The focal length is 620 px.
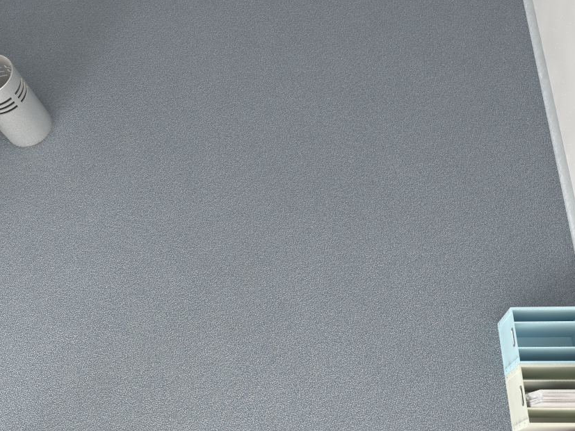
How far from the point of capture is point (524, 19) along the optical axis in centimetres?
278

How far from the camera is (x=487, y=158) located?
2488 millimetres

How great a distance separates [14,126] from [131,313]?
96cm

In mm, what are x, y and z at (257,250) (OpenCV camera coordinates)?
(-116, 136, 2399)

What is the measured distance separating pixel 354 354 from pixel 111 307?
932mm

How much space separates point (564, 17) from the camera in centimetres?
240

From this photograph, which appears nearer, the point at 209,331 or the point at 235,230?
the point at 209,331

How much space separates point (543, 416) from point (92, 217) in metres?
1.83

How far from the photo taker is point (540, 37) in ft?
8.84

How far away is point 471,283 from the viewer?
2.27 m

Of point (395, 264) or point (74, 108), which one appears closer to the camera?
point (395, 264)

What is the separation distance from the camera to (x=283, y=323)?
7.43 ft

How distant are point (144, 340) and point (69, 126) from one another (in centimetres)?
107

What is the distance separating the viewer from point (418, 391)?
2.12m

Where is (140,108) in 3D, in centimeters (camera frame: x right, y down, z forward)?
(-65, -48, 275)

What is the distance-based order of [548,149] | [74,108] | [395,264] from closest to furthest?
[395,264] < [548,149] < [74,108]

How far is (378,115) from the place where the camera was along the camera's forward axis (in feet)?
8.61

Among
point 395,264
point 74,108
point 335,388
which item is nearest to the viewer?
point 335,388

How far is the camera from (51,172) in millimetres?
2640

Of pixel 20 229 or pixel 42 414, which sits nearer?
pixel 42 414

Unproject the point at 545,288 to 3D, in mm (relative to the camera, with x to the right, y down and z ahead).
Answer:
(935, 266, 2237)

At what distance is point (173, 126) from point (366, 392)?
1380 mm

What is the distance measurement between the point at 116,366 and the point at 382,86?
5.20 ft
